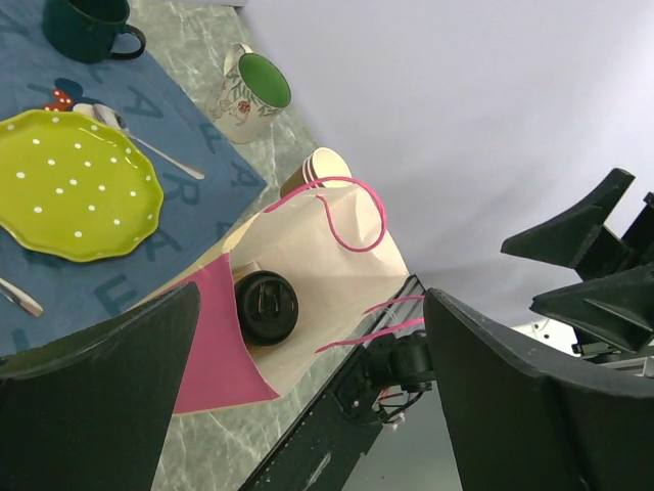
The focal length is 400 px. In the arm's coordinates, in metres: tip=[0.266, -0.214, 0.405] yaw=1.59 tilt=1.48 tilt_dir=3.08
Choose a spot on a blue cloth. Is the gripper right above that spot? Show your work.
Blue cloth: at (80, 296)
Spot straight below the gripper: (65, 419)
Gap right in the picture ≈ -0.027 m, ignoring height (the point only appears right of the landing spot because of the viewpoint)
Gap up in the picture ≈ 0.126 m
Picture right, in the arm's axes = (cos(yaw), sin(yaw)) = (cos(1.59), sin(1.59)) = (-0.019, 1.000)
Picture up, in the arm's axes = (-sin(yaw), cos(yaw)) = (-1.000, -0.019)
Move = gap right * picture right + gap up * picture up = -0.027 * (-0.019, 1.000) + 0.126 * (-1.000, -0.019) = (-0.125, -0.029) m
Goal = tip + move = (0.266, -0.214) + (-0.125, -0.029) = (0.141, -0.243) m
Length of the move = sqrt((-0.125)^2 + (-0.029)^2) = 0.128 m
Lined up (within 0.02 m)? 0.128 >= 0.02, so no
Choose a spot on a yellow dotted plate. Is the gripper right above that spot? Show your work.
Yellow dotted plate: at (83, 194)
Spot straight below the gripper: (65, 419)
Gap right in the picture ≈ -0.064 m, ignoring height (the point only appears right of the landing spot because of the viewpoint)
Gap up in the picture ≈ 0.244 m
Picture right, in the arm's axes = (cos(yaw), sin(yaw)) = (cos(1.59), sin(1.59)) = (-0.019, 1.000)
Picture up, in the arm's axes = (-sin(yaw), cos(yaw)) = (-1.000, -0.019)
Move = gap right * picture right + gap up * picture up = -0.064 * (-0.019, 1.000) + 0.244 * (-1.000, -0.019) = (-0.243, -0.069) m
Goal = tip + move = (0.266, -0.214) + (-0.243, -0.069) = (0.023, -0.283) m
Length of the move = sqrt((-0.243)^2 + (-0.069)^2) = 0.253 m
Lined up (within 0.02 m)? 0.253 >= 0.02, so no
